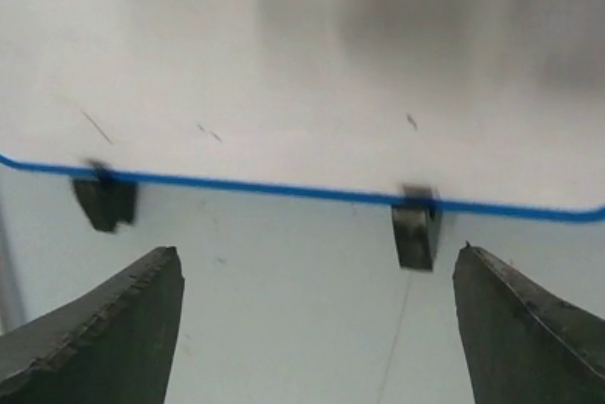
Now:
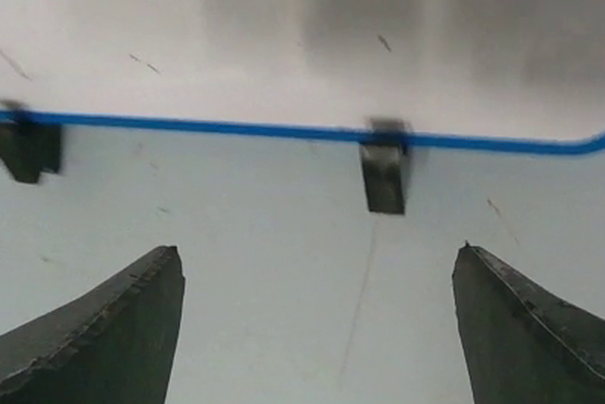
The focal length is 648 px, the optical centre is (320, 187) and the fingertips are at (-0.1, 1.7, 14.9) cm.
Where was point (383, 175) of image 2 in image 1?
[411, 235]
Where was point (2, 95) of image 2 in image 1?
[89, 155]
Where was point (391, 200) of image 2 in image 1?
[419, 258]
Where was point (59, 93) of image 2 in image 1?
[136, 155]
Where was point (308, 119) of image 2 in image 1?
[348, 182]
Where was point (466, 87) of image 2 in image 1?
[487, 149]
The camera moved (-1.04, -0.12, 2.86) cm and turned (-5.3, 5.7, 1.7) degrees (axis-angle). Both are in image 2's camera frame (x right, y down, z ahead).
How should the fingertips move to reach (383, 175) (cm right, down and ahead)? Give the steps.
In image 1: (411, 235)
Lens distortion: small
Corrected for the turn = (411, 235) rotated by (5.3, -5.7, -1.7) degrees = (346, 173)
Disparity in x = 346 − 383 = -37 px
Pixels from centre = 346 − 320 = 26 px
Depth = (focal length × move right − pixels from centre × move ahead) ÷ disparity = (648 × (-1.04) − 26 × 2.86) ÷ (-37) = (-673.92 − 74.36) ÷ (-37) = -748.28 ÷ (-37) = 20.2 cm
Right of the camera = (x − centre x) × depth ÷ focal length = (383 − 320) × 20.2 ÷ 648 = 2.0 cm
Down from the camera = (y − centre y) × depth ÷ focal length = (175 − 187) × 20.2 ÷ 648 = -0.4 cm
From the fingertips = (right, down, depth) − fingertips = (2.0, -0.4, 20.2) − (-0.1, 1.7, 14.9) = (2.1, -2.1, 5.3) cm
Between the fingers? no
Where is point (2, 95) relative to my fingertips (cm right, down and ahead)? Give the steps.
In image 1: (89, 155)
Lens distortion: small
Corrected for the turn = (89, 155) rotated by (5.3, -5.7, -1.7) degrees = (9, 100)
Disparity in x = 9 − 2 = 7 px, too small to triangulate
Depth ≈ 24.9 cm
Right of the camera = (x − centre x) × depth ÷ focal length = (2 − 320) × 24.9 ÷ 648 = -12.2 cm
Down from the camera = (y − centre y) × depth ÷ focal length = (95 − 187) × 24.9 ÷ 648 = -3.5 cm
From the fingertips = (right, down, depth) − fingertips = (-12.2, -3.5, 24.9) − (-0.1, 1.7, 14.9) = (-12.1, -5.2, 10.0) cm
Between the fingers? no
